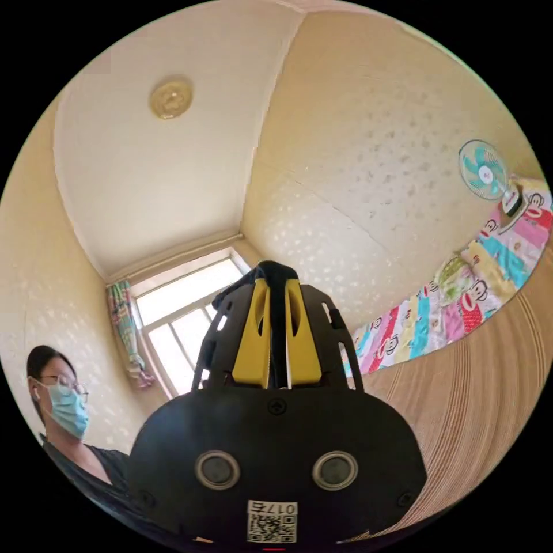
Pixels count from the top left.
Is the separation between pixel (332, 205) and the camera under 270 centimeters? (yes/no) Yes
